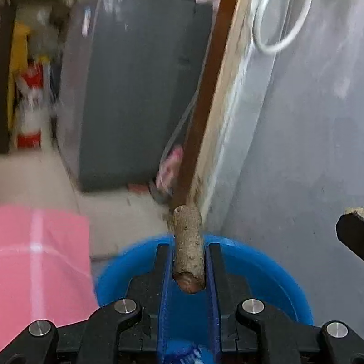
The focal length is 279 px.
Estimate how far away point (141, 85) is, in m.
1.017
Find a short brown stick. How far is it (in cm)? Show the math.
Position in the image: (186, 244)
Endpoints: (174, 249), (203, 248)
Size in pixels = √((203 − 174)² + (249 − 248)²) = 29 px
Real size ≈ 1.2 cm
Depth = focal length × real size ÷ size in pixels = 279 × 1.2 ÷ 29 = 11.5 cm
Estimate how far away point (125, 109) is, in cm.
103.1
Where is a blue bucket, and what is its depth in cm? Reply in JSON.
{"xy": [284, 286], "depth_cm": 34.9}
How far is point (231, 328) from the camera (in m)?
0.068
